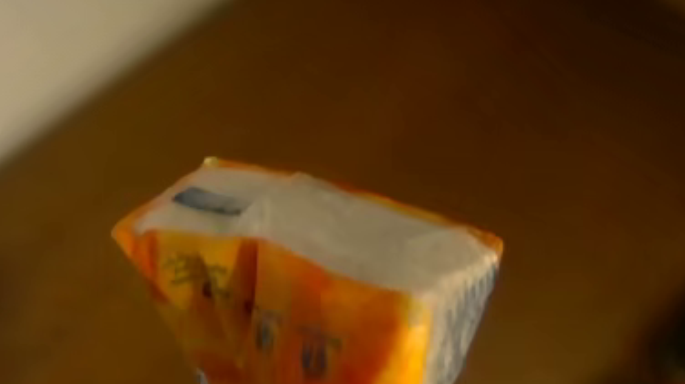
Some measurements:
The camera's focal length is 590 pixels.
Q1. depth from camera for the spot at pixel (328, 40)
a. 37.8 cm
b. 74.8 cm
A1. a

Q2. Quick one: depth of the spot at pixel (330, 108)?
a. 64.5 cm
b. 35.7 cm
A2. b

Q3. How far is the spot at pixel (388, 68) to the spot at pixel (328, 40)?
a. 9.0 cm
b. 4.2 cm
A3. b

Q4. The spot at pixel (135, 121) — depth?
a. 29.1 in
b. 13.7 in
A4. b

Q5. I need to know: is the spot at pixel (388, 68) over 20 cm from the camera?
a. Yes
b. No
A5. a

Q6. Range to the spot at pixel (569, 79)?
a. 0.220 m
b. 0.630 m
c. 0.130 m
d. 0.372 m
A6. d

